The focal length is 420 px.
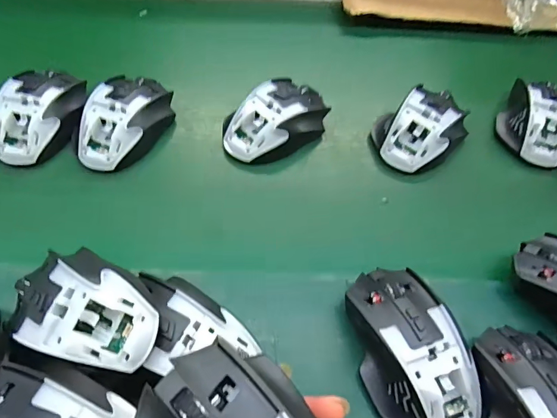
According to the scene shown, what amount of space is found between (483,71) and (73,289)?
65.1 centimetres

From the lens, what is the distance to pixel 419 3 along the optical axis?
568 millimetres

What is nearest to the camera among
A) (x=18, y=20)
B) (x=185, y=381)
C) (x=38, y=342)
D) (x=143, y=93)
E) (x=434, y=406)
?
(x=185, y=381)

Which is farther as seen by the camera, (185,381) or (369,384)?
(369,384)

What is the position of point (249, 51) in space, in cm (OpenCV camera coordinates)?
(-4.9, -26.3, 70.0)

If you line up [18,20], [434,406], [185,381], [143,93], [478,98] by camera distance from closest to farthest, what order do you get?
1. [185,381]
2. [434,406]
3. [143,93]
4. [18,20]
5. [478,98]

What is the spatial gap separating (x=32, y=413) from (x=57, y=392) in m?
0.01

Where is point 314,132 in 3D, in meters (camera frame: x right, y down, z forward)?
(0.035, -0.077, 0.425)

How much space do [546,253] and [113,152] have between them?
369 mm

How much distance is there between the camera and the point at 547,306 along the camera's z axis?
1.101ft

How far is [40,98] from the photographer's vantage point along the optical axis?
0.37 m

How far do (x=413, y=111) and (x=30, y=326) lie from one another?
0.37 m

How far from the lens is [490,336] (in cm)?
30.6

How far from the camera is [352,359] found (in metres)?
0.31

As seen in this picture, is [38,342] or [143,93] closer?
[38,342]

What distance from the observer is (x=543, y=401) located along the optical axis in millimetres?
263

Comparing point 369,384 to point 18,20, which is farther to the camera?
point 18,20

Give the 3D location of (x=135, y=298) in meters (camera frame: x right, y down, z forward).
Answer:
(-0.088, 0.055, 0.252)

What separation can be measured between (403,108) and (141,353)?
12.82 inches

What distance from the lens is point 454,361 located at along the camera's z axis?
27.9 cm

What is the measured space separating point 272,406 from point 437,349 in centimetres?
15.0

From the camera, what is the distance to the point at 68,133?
385 millimetres

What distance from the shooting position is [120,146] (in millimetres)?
373
